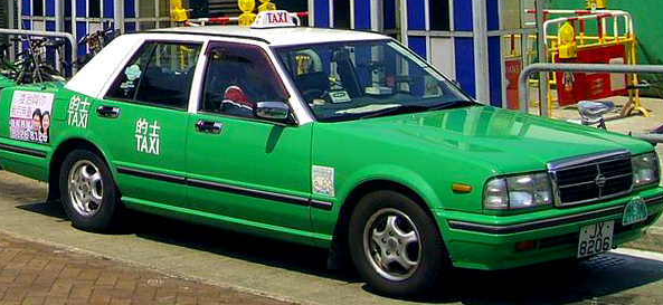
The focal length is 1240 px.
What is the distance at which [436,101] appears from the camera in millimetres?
8276

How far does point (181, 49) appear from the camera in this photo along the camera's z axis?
28.6ft

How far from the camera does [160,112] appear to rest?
8520 mm

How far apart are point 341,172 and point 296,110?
2.04ft

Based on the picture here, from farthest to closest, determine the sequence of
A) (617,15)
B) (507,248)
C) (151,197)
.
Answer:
(617,15) → (151,197) → (507,248)

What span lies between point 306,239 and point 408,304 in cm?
89

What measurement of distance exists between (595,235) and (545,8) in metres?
10.7

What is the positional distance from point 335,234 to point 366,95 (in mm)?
1055

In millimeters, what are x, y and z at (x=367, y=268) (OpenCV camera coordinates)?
(211, 687, 7298)

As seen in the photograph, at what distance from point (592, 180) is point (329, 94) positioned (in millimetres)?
1814

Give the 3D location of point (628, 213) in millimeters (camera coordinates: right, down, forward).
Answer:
(1742, 360, 7240)

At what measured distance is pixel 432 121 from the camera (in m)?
7.72

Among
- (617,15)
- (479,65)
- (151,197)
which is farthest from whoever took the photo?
(617,15)

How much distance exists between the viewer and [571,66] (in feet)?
29.9

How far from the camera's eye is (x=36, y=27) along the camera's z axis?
59.6 feet

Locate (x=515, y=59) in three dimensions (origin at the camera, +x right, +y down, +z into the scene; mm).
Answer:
(1957, -984, 13108)

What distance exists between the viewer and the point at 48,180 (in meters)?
9.45

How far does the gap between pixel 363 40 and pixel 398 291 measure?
212 centimetres

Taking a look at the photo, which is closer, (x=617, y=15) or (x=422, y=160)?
(x=422, y=160)

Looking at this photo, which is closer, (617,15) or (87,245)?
(87,245)

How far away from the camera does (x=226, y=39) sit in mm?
8381

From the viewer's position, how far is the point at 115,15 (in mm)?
16897
